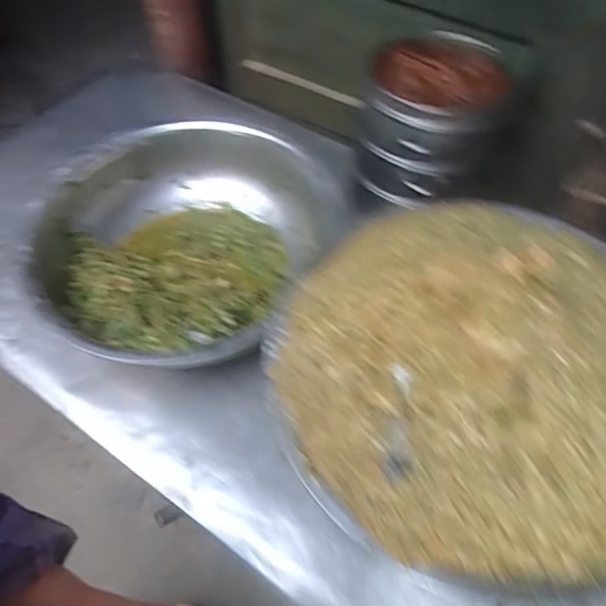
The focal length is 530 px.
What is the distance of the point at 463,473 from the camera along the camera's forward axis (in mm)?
417

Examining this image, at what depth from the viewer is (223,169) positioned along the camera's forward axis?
2.540 ft

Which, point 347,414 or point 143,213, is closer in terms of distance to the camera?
point 347,414

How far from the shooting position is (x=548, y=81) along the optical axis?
0.716 m

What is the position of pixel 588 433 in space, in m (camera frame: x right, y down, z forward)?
(0.230, 0.105, 0.425)

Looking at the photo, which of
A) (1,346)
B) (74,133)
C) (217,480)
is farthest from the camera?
(74,133)

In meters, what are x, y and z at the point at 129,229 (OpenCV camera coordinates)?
(-0.253, -0.107, 0.773)

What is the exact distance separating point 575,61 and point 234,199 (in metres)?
0.493

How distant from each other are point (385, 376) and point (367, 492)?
0.098m

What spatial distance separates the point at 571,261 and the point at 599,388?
127 mm

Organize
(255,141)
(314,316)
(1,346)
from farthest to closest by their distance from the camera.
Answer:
(255,141)
(1,346)
(314,316)

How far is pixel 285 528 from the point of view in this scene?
0.548 metres

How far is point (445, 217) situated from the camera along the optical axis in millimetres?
527

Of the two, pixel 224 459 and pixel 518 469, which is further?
pixel 224 459

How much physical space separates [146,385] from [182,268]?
164mm

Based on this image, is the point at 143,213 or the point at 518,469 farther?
the point at 143,213

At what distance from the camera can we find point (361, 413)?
0.446 metres

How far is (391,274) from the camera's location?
1.623 feet

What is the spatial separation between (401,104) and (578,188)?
270 millimetres

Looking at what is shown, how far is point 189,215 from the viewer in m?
0.794

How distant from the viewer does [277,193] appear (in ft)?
2.504

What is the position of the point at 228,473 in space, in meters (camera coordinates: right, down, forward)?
(-0.081, 0.185, 0.575)

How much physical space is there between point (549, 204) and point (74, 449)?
123.6cm
